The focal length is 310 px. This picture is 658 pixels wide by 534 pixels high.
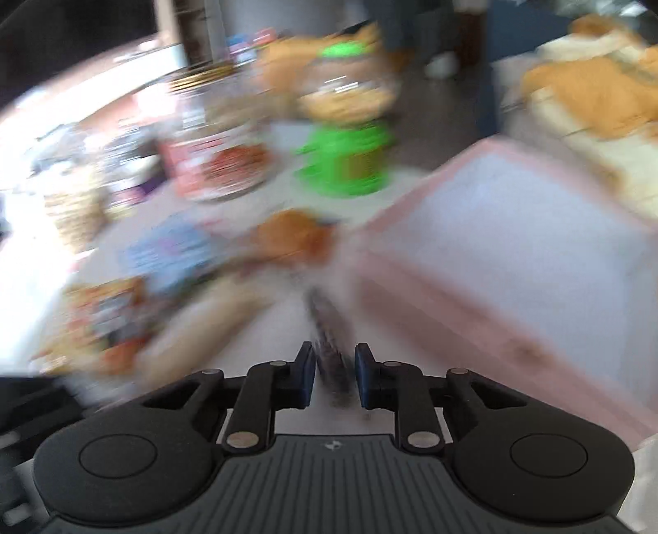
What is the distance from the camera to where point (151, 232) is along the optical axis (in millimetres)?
221

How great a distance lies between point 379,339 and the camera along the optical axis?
0.619 feet

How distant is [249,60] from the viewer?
2332 mm

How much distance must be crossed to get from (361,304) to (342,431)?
81 millimetres

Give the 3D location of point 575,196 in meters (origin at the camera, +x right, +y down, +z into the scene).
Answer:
(0.217, -0.073, 0.206)

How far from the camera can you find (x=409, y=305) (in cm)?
15.8

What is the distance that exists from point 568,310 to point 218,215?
0.327 metres

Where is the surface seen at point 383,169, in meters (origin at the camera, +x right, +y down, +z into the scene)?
(0.051, -0.110, 0.299)

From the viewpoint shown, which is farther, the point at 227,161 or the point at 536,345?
the point at 227,161

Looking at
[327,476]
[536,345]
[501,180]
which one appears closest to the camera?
[327,476]

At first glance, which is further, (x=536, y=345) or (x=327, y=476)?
(x=536, y=345)

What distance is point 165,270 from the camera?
7.92 inches

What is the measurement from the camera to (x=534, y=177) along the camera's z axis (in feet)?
0.749

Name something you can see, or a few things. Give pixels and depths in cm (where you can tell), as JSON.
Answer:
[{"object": "dark flat snack packet", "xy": [329, 341]}, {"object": "pink box", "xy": [513, 246], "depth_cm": 23.1}]

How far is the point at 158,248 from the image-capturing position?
210 mm

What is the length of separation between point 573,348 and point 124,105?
2.281 metres

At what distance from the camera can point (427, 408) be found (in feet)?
0.221

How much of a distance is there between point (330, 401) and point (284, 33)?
375.7 centimetres
